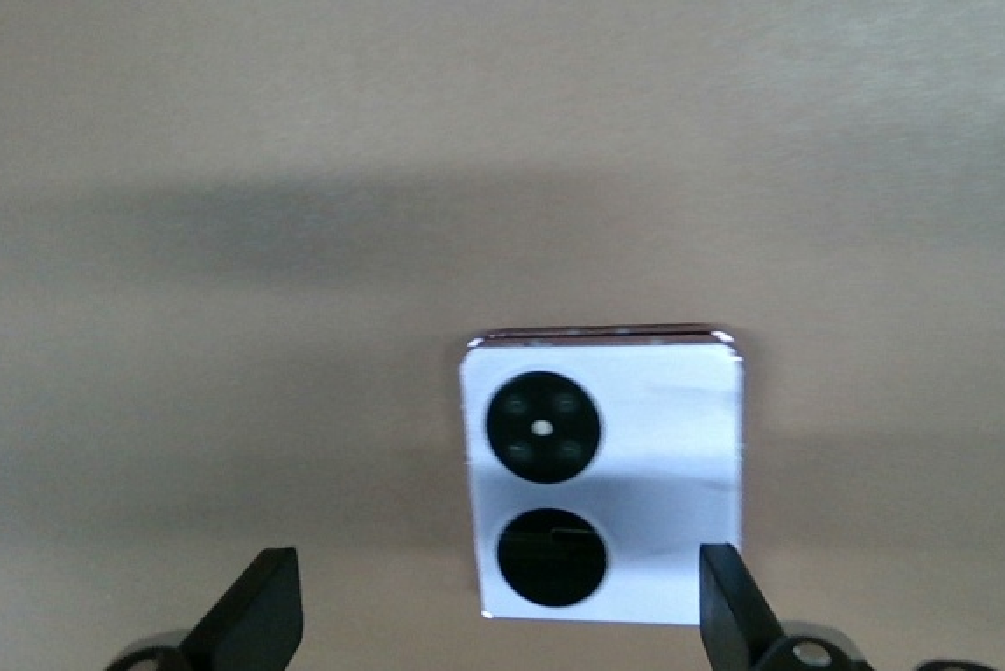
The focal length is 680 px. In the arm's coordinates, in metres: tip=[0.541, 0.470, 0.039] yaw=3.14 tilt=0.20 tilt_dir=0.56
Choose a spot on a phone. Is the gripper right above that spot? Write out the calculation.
Phone: at (603, 475)
Where the gripper would land: (521, 503)
Gap right in the image ≈ 0.022 m
Gap up in the image ≈ 0.010 m
Image right, in the arm's axes = (cos(yaw), sin(yaw)) = (cos(3.14), sin(3.14)) = (-1.000, 0.002)
Image up, in the arm's axes = (-sin(yaw), cos(yaw)) = (-0.002, -1.000)
Move = gap right × image right + gap up × image up = 0.022 × (-1.000, 0.002) + 0.010 × (-0.002, -1.000) = (-0.022, -0.010) m
Goal = tip + move = (0.541, 0.470) + (-0.022, -0.010) = (0.519, 0.460) m
Distance to move = √((-0.022)² + (-0.010)²) = 0.024 m
Lined up (within 0.02 m)? 0.024 ≥ 0.02, so no
